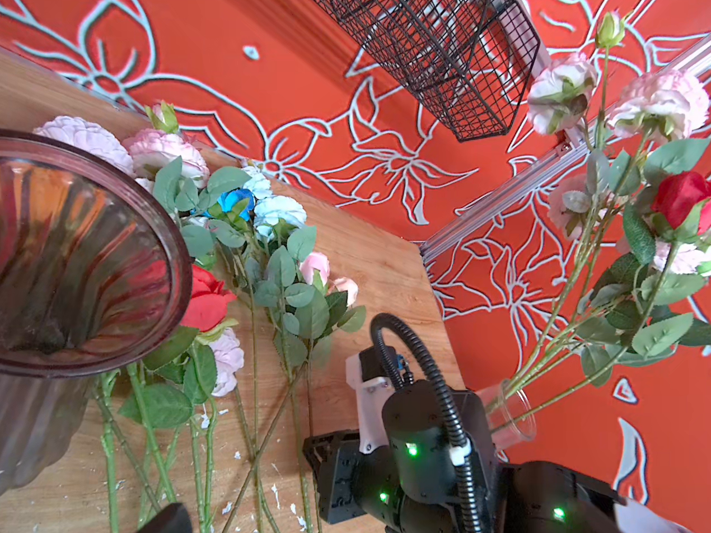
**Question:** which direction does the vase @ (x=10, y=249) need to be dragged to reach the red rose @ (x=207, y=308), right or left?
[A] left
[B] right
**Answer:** [B]

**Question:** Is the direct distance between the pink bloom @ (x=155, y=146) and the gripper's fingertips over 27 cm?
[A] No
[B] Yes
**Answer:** [B]

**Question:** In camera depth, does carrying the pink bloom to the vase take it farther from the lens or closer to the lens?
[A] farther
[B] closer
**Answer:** [B]

